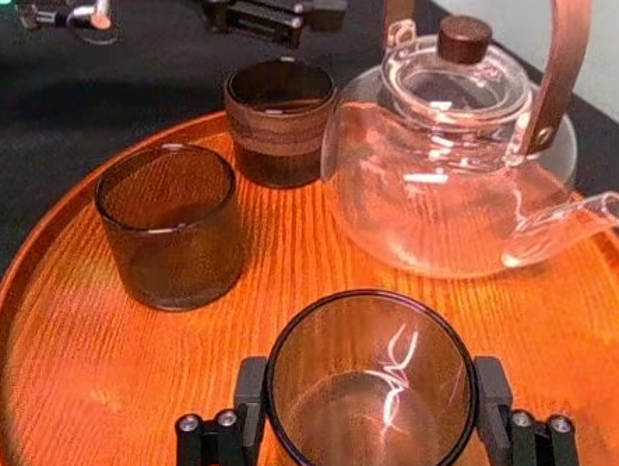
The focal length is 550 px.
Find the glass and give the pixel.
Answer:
(372,388)

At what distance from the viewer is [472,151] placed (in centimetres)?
25.9

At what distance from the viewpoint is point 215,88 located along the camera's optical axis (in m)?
0.457

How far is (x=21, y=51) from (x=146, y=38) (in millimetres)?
107

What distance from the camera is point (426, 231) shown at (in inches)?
10.84

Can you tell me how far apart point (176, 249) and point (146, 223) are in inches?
2.19

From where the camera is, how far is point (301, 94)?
1.213ft

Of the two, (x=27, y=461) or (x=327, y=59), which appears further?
(x=327, y=59)

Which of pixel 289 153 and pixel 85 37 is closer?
pixel 289 153

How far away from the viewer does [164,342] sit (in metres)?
0.277

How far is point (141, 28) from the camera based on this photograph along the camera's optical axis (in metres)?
0.537

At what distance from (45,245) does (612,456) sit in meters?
0.302

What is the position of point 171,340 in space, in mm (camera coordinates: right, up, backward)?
(-67, -53, -278)

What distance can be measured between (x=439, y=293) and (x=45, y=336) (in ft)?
0.658

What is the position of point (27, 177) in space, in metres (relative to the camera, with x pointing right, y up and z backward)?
(-0.186, 0.037, -0.376)

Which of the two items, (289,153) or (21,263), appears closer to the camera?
(21,263)

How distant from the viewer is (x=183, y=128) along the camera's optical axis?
38.8cm

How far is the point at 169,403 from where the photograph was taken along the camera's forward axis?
0.253m
